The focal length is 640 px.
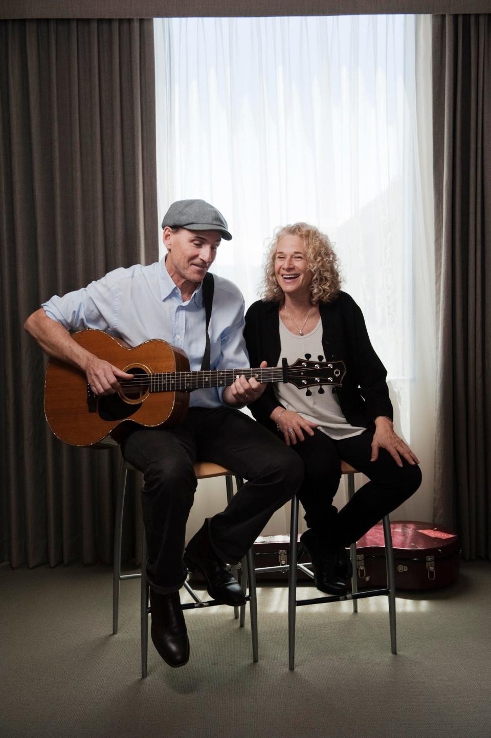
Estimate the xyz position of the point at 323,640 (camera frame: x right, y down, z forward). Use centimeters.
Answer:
(28, 96, 226)

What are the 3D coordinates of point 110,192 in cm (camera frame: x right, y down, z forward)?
(-64, -84, 303)

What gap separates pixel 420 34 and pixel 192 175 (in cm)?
130

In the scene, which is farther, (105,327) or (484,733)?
(105,327)

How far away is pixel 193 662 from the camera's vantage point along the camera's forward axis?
2.12 metres

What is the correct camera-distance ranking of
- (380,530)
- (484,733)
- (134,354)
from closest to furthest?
(484,733)
(134,354)
(380,530)

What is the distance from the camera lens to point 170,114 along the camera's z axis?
309 cm

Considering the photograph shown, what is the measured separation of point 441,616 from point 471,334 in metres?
1.32

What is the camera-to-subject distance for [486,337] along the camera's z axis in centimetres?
307

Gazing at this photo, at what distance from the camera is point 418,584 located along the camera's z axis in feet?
8.64

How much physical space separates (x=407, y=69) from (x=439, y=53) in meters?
0.16

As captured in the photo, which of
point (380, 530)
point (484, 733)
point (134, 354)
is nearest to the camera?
point (484, 733)

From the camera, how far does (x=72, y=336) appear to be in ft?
7.25

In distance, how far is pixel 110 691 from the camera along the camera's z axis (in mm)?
1935

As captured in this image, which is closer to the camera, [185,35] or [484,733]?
[484,733]

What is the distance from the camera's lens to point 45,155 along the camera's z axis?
305 cm

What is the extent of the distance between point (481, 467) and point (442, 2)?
2.21m

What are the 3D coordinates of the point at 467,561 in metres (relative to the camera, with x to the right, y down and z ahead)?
(1.07, 0.93, 3.06)

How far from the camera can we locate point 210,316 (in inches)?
90.7

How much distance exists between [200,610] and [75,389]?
107 centimetres

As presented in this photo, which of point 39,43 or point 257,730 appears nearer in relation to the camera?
point 257,730

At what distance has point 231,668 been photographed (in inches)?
81.2

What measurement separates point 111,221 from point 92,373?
1.20 meters
